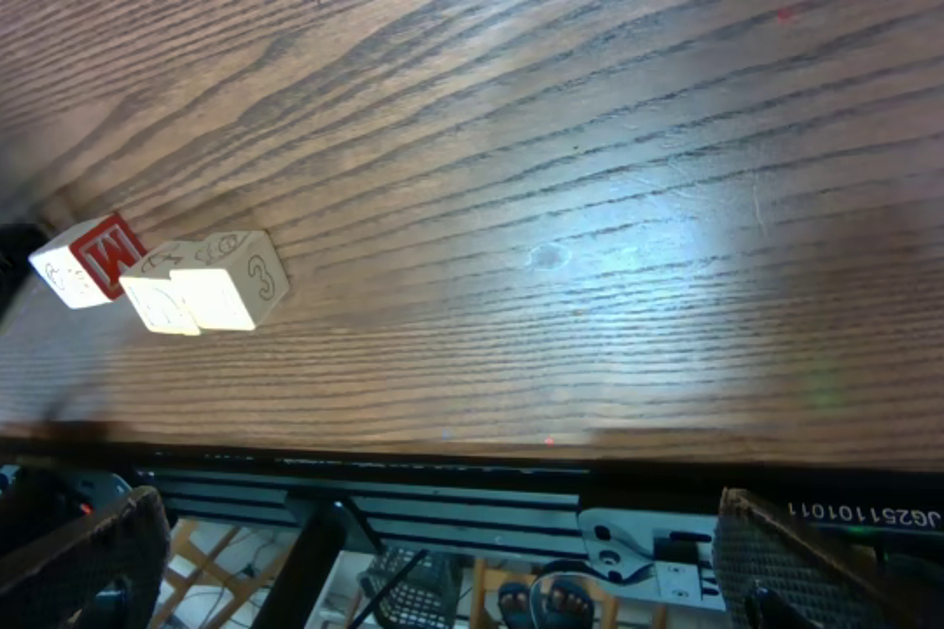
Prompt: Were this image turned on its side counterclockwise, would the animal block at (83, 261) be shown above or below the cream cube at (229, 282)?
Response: below

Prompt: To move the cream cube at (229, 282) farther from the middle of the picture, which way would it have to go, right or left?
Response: left

